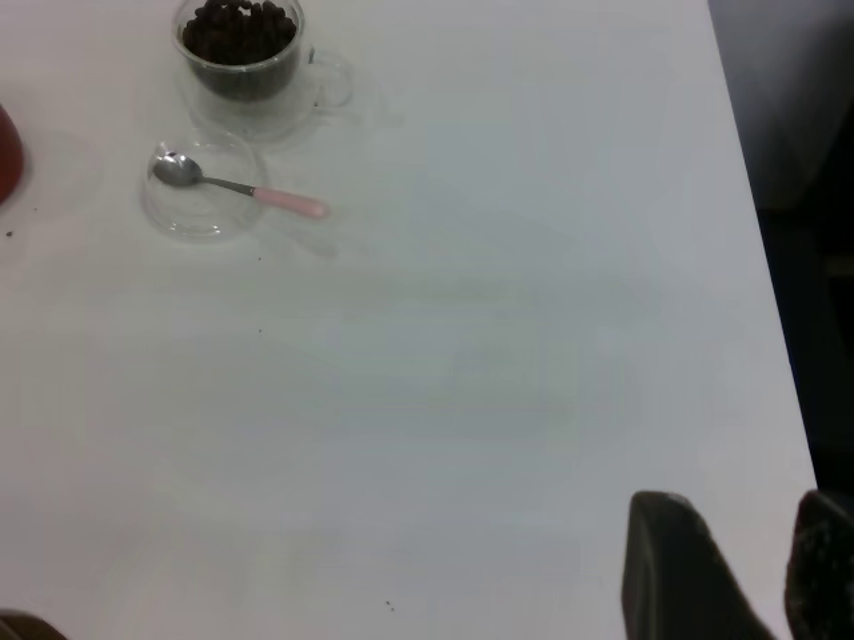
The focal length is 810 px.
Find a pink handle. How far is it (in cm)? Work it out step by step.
Pixel: (310, 207)
Edges: (252, 193), (327, 212)
Apparent span = √((327 − 252)² + (212 − 193)²) = 77 px
Actual span ≈ 5.3 cm
Distance = focal length × actual span / apparent span = 810 × 5.3 / 77 = 55.8 cm
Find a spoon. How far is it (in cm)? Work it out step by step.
Pixel: (176, 170)
Edges: (154, 162), (321, 218)
Apparent span = √((321 − 154)² + (218 − 162)²) = 176 px
Actual span ≈ 12.3 cm
Distance = focal length × actual span / apparent span = 810 × 12.3 / 176 = 56.6 cm
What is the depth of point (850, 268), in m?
0.972
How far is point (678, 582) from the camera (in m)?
0.096
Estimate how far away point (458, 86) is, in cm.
61.5
